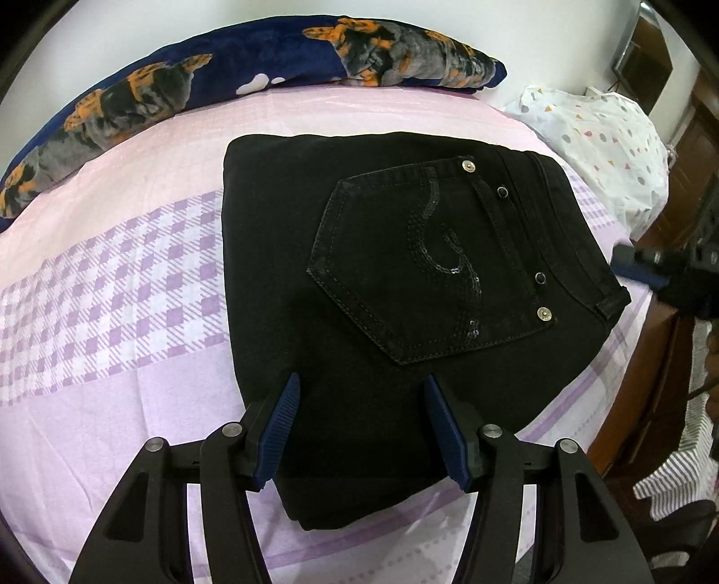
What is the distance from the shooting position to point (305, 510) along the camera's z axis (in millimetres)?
94

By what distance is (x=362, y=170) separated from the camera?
0.152 metres

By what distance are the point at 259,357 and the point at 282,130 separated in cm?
25.6

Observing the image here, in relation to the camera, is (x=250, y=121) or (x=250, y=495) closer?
(x=250, y=495)

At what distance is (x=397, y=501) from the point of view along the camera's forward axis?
10.4 cm

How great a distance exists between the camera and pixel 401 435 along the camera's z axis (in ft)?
0.368

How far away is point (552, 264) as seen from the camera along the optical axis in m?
0.155

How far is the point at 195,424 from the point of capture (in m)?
0.117

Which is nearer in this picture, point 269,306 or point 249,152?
point 269,306

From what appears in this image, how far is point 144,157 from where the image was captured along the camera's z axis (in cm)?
21.2

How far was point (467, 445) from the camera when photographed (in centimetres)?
6.9

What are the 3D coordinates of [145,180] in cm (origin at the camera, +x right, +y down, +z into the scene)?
(-21.7, -12.3, 19.5)

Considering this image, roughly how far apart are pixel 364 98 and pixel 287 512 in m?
0.462

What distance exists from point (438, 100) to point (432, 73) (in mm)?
60

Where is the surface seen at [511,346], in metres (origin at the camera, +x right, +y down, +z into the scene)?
(0.082, 0.024, 0.133)

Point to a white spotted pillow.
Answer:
(602, 135)

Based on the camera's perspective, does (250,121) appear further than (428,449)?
Yes

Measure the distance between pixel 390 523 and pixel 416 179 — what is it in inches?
7.68
